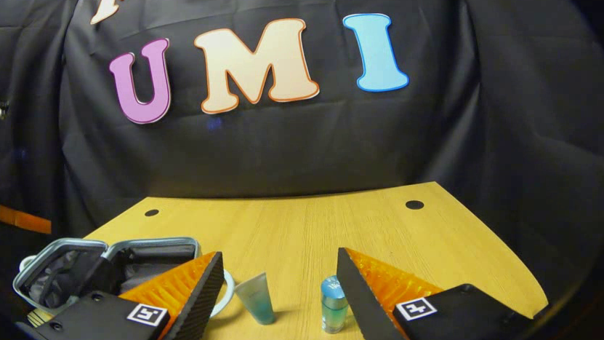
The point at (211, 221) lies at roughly 0.695 meters from the camera.
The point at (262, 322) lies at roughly 0.317 meters from the camera.
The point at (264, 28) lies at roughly 0.690 meters from the camera.
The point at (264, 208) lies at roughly 0.768 meters from the camera.
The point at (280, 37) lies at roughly 0.687 meters from the camera.
